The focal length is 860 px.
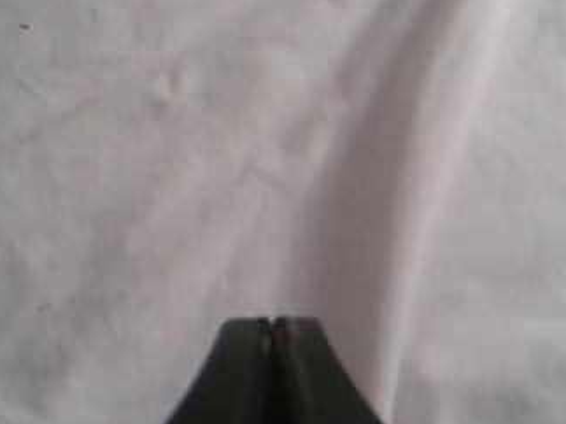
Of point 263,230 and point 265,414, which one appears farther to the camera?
point 263,230

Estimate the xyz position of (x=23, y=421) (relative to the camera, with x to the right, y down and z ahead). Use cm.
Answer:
(-8.2, 6.6, 27.8)

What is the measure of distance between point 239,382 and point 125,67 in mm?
231

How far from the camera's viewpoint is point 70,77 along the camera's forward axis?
0.308 meters

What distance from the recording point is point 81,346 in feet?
0.936

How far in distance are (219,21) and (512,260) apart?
0.443 ft

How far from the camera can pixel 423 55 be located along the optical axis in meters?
0.314

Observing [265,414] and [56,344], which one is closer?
[265,414]

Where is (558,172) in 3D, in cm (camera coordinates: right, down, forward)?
(9.7, -1.4, 30.8)

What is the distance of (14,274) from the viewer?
291 millimetres

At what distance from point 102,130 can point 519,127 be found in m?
0.149

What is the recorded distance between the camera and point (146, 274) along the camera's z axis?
0.957ft

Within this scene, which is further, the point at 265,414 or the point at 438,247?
the point at 438,247

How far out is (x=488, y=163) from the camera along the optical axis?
0.306 metres

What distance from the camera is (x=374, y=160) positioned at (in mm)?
301

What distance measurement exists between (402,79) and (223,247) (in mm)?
89

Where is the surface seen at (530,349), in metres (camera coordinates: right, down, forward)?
(0.081, 0.045, 0.289)

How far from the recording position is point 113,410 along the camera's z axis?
280 mm

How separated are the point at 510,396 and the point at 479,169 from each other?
7.7cm

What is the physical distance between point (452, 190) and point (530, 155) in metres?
0.032

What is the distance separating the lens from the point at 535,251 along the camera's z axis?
11.76 inches
